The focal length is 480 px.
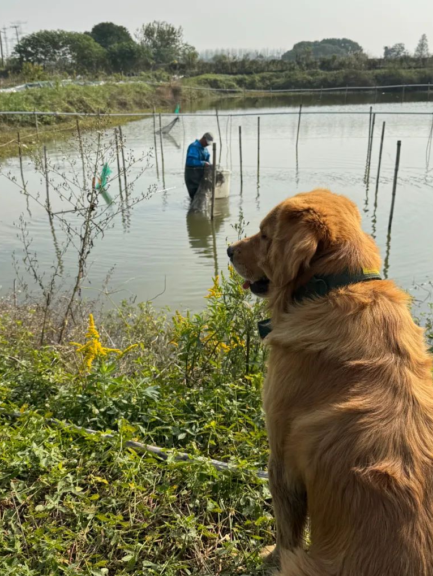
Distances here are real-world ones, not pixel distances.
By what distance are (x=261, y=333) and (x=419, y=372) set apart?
2.73 feet

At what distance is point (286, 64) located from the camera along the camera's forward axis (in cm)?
6639

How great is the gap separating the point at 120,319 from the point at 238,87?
55992 millimetres

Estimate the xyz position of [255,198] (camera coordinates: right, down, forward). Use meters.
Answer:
(1.52, -3.45, 18.46)

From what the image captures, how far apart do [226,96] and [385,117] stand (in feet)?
80.1

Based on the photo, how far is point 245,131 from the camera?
35086mm

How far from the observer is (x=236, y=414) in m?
3.59

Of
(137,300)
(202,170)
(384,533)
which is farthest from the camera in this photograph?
(202,170)

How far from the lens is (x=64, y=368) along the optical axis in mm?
4744

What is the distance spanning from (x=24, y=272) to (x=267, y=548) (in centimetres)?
1022

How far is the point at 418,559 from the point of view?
1.41 m

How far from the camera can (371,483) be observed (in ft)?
4.96

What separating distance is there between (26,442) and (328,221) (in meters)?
2.41

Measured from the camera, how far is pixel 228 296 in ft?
15.1

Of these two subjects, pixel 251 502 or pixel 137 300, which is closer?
pixel 251 502

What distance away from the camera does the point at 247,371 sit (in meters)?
4.39

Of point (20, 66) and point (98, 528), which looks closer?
point (98, 528)

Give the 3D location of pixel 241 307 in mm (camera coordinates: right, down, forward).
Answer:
(239, 181, 4431)

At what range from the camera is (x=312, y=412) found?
5.91 ft

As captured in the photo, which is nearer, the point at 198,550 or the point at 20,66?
the point at 198,550

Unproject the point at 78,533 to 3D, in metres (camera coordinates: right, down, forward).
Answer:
(-0.77, 1.37, 2.61)

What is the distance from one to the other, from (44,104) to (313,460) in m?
40.1

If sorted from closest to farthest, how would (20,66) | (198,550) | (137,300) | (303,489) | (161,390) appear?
(303,489), (198,550), (161,390), (137,300), (20,66)
